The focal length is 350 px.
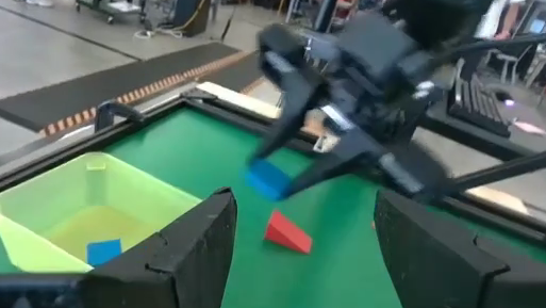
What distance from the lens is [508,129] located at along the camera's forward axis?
0.859 meters

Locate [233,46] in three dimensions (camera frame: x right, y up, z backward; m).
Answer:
(-0.498, 1.360, -4.319)

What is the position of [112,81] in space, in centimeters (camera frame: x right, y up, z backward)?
(-124.3, 56.1, -264.7)

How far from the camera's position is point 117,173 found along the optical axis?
39.2cm

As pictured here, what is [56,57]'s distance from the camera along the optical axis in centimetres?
281.2

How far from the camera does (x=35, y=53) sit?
2.748 m

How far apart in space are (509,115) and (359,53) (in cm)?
101.0

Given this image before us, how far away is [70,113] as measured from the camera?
2.122 metres

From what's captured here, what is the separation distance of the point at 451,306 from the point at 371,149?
190 mm

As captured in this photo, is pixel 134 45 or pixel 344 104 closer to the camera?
pixel 344 104

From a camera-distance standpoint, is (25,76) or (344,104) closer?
(344,104)

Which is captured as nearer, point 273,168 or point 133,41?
point 273,168

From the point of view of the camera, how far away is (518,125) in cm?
98.9

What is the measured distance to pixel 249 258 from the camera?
0.406 metres

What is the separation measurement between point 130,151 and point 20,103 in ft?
6.751

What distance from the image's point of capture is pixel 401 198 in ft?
0.313

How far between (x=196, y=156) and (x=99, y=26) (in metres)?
3.925
